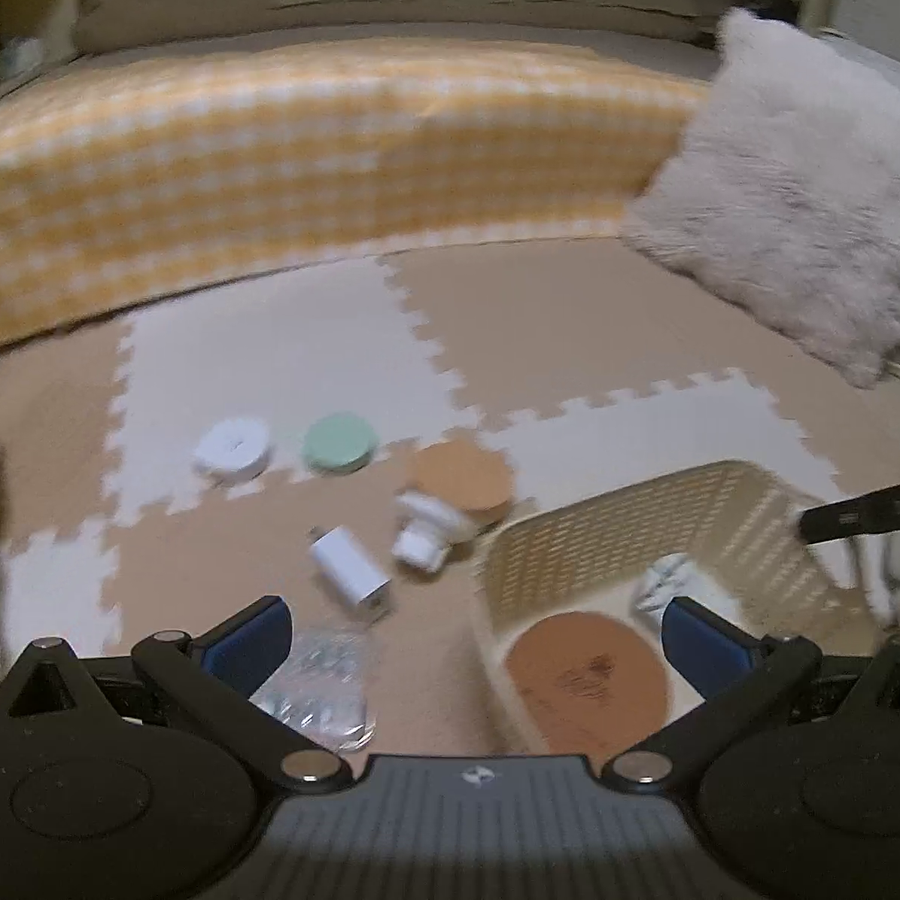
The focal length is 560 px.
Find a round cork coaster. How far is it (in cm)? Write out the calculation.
Pixel: (467, 477)
Edges: (420, 450), (512, 501)
Apparent span = sqrt((512 - 420)^2 + (501 - 450)^2) = 105 px
Real span ≈ 7.1 cm
Depth = focal length * real span / apparent span = 560 * 7.1 / 105 = 37.9 cm
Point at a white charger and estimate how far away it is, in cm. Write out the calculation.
Pixel: (342, 558)
Edges: (323, 533), (385, 614)
Apparent span = sqrt((385 - 323)^2 + (614 - 533)^2) = 102 px
Real span ≈ 5.9 cm
Depth = focal length * real span / apparent span = 560 * 5.9 / 102 = 32.4 cm
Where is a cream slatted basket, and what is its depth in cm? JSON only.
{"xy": [584, 554], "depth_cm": 29.6}
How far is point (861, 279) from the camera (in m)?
0.470
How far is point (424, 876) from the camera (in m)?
0.043
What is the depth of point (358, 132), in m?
0.457
